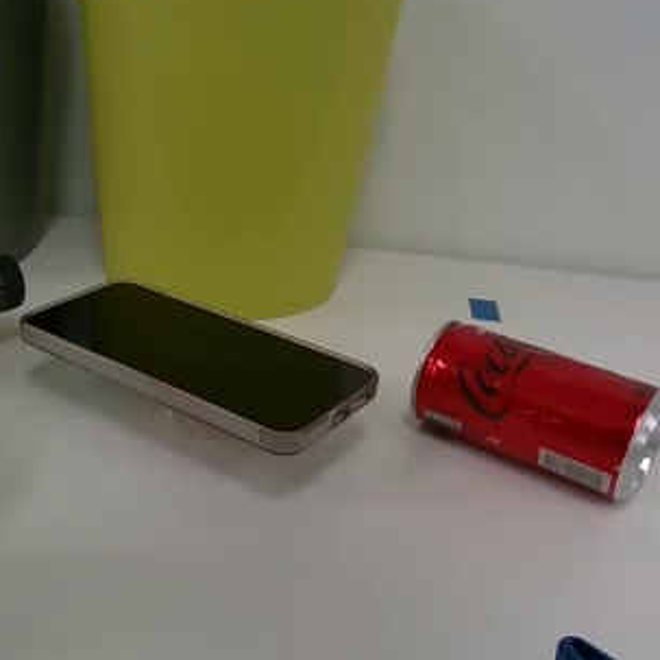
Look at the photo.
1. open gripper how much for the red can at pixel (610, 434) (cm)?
5.1 centimeters
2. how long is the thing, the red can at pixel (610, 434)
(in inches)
4.3 inches
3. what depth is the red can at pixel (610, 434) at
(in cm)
35.7 centimeters
